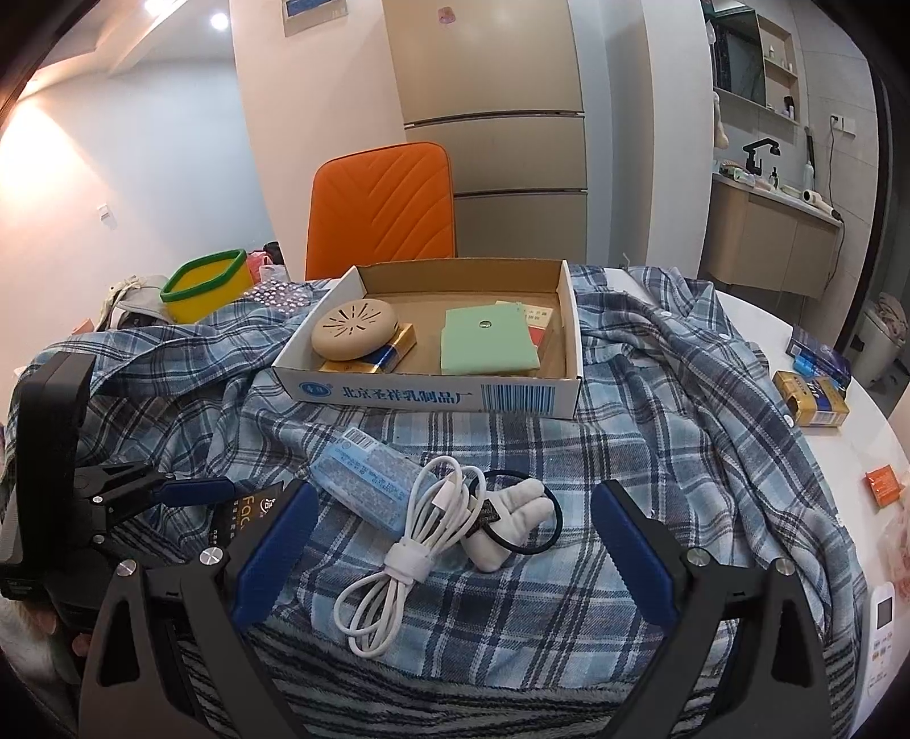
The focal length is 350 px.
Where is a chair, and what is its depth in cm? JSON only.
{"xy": [381, 205], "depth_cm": 60.4}
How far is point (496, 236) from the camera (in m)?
1.011
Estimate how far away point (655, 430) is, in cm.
21.2
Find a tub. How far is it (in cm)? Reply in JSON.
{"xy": [208, 285], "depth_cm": 35.7}
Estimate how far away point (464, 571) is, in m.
0.160
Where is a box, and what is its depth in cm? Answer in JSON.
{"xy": [427, 393], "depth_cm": 24.3}
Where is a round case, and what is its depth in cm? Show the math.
Position in the image: (354, 330)
Opposite edges: (312, 348), (396, 311)
Span in the image = sqrt((396 - 312)^2 + (348 - 311)^2) = 92 px
Physical span: about 8.0 cm
Distance = focal length * physical span / span in the image = 350 * 8.0 / 92 = 30.4 cm
